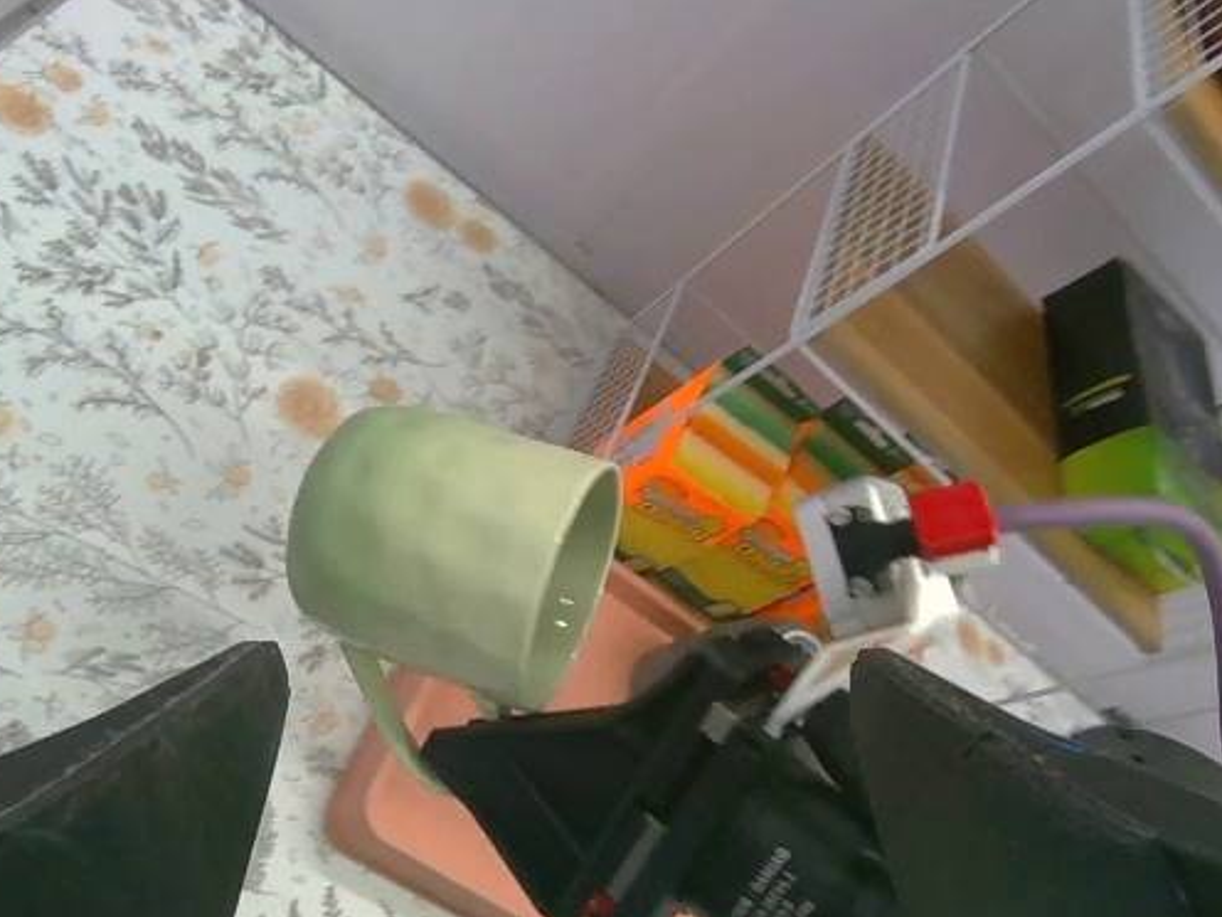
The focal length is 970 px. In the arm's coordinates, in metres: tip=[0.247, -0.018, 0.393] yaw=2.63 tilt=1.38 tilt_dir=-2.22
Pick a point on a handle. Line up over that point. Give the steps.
Handle: at (415, 765)
Where the gripper would land: (64, 894)
Gap right in the picture ≈ 0.078 m
Gap up in the picture ≈ 0.036 m
Picture right, in the arm's axes = (cos(yaw), sin(yaw)) = (cos(2.63), sin(2.63)) = (-0.872, 0.490)
Picture up, in the arm's axes = (-sin(yaw), cos(yaw)) = (-0.490, -0.872)
Move = gap right × picture right + gap up × picture up = 0.078 × (-0.872, 0.490) + 0.036 × (-0.490, -0.872) = (-0.086, 0.007) m
Target = tip + move = (0.247, -0.018) + (-0.086, 0.007) = (0.161, -0.011) m
Length of the move = √((-0.086)² + 0.007²) = 0.086 m
Lined up already (within 0.02 m)? 0.086 ≥ 0.02, so no
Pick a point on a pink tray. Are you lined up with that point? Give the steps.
Pink tray: at (410, 834)
Where the gripper would land: (64, 894)
Gap right in the picture ≈ 0.155 m
Gap up in the picture ≈ 0.041 m
Picture right, in the arm's axes = (cos(yaw), sin(yaw)) = (cos(2.63), sin(2.63)) = (-0.872, 0.490)
Picture up, in the arm's axes = (-sin(yaw), cos(yaw)) = (-0.490, -0.872)
Move = gap right × picture right + gap up × picture up = 0.155 × (-0.872, 0.490) + 0.041 × (-0.490, -0.872) = (-0.155, 0.040) m
Target = tip + move = (0.247, -0.018) + (-0.155, 0.040) = (0.092, 0.022) m
Length of the move = √((-0.155)² + 0.040²) = 0.160 m
Lined up (within 0.02 m)? 0.160 ≥ 0.02, so no
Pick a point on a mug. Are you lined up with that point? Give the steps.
Mug: at (449, 538)
Where the gripper would land: (64, 894)
Gap right in the picture ≈ 0.036 m
Gap up in the picture ≈ 0.079 m
Picture right, in the arm's axes = (cos(yaw), sin(yaw)) = (cos(2.63), sin(2.63)) = (-0.872, 0.490)
Picture up, in the arm's axes = (-sin(yaw), cos(yaw)) = (-0.490, -0.872)
Move = gap right × picture right + gap up × picture up = 0.036 × (-0.872, 0.490) + 0.079 × (-0.490, -0.872) = (-0.070, -0.051) m
Target = tip + move = (0.247, -0.018) + (-0.070, -0.051) = (0.177, -0.069) m
Length of the move = √((-0.070)² + (-0.051)²) = 0.087 m
Lined up (within 0.02 m)? 0.087 ≥ 0.02, so no
